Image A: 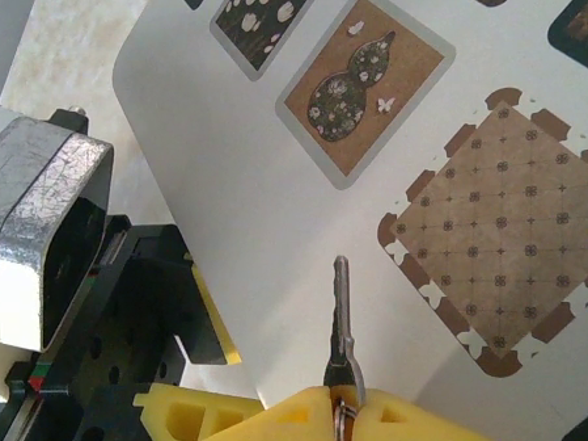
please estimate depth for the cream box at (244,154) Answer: That's 14.2 centimetres.
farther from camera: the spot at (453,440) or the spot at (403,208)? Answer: The spot at (403,208) is further.
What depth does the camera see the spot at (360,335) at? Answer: Around 10.1 centimetres.
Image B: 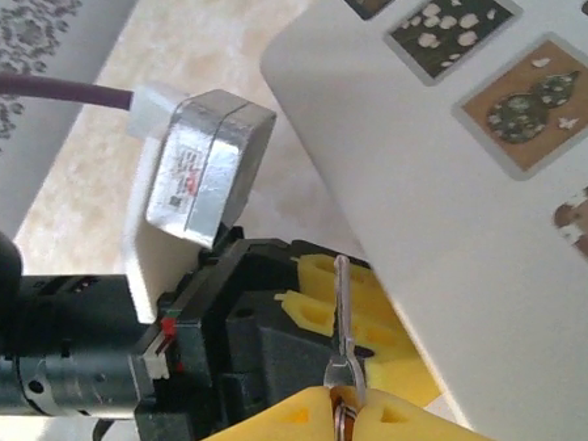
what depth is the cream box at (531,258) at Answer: I'd say 12.8 centimetres.
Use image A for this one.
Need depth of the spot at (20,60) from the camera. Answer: The depth is 57.6 centimetres.
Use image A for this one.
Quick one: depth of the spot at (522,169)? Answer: Maybe 8.8 centimetres.
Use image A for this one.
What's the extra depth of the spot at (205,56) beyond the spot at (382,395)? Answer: It's 8.1 centimetres farther away.
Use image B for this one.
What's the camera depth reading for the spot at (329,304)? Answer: 17.9 centimetres, roughly.
